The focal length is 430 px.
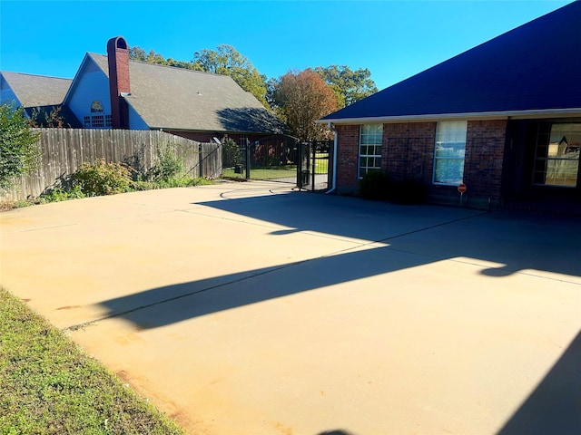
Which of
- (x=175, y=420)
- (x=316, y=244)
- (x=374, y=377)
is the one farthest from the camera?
(x=316, y=244)

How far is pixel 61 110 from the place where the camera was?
96.8 ft

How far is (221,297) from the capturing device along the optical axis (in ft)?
16.1

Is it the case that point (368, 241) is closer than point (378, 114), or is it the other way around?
point (368, 241)

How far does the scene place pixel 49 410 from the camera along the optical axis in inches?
106

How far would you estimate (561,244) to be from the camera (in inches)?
302

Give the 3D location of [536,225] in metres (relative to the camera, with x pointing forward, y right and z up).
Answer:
(9.38, 5.36, -0.17)

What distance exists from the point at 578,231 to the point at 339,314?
6.92 meters

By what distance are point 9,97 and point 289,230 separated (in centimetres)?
3460

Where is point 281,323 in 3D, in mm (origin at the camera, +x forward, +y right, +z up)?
(4234, -85, -1051)

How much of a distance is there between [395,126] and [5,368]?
480 inches

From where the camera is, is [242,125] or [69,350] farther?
[242,125]

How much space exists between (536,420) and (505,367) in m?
0.68

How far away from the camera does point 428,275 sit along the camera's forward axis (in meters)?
5.77

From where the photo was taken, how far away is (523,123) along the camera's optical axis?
13031 mm

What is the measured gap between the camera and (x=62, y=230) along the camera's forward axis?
8.58m

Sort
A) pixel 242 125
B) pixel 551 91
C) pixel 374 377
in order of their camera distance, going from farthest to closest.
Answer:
pixel 242 125
pixel 551 91
pixel 374 377

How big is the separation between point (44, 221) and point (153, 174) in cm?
806

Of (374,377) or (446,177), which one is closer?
(374,377)

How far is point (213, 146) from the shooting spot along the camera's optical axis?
67.3 ft

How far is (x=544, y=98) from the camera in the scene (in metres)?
10.6

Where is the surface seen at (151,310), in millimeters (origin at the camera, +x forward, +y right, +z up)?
(4539, -1472, -983)

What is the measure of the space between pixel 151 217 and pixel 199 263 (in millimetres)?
4322
